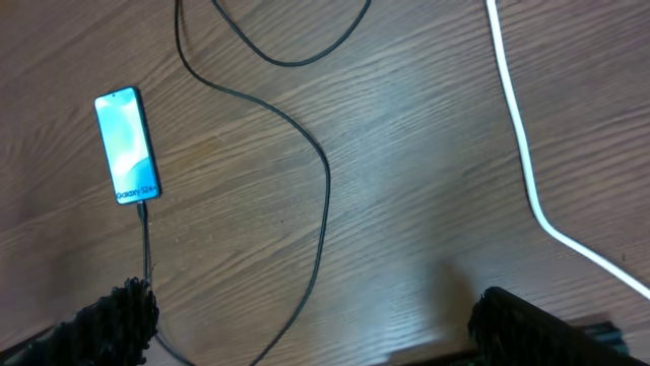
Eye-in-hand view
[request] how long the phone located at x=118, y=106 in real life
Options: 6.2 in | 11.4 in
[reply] 6.2 in
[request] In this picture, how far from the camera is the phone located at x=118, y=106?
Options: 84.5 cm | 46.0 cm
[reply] 46.0 cm
